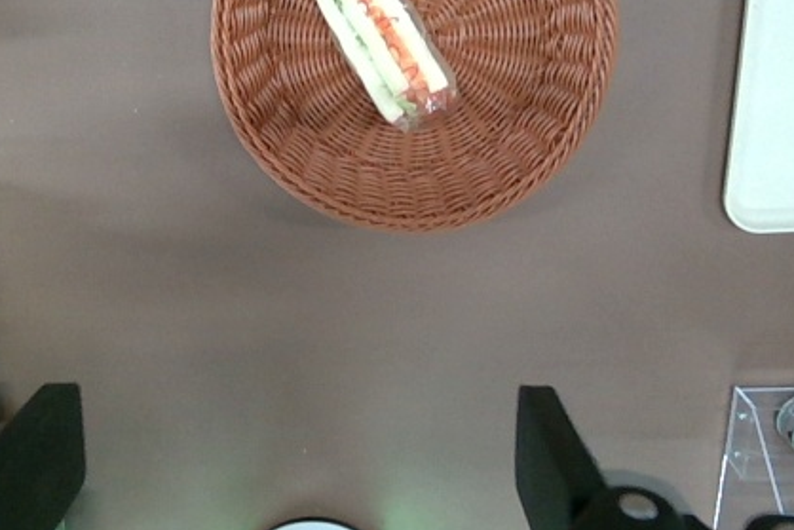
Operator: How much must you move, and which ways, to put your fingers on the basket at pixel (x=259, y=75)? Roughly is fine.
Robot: left: 6 centimeters, up: 5 centimeters, forward: 42 centimeters
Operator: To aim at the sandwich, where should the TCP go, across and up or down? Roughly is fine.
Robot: right: 3 centimeters, up: 8 centimeters
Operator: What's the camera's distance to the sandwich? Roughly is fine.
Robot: 49 centimeters
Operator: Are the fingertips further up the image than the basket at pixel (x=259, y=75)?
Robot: no
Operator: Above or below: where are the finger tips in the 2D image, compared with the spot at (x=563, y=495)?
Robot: above
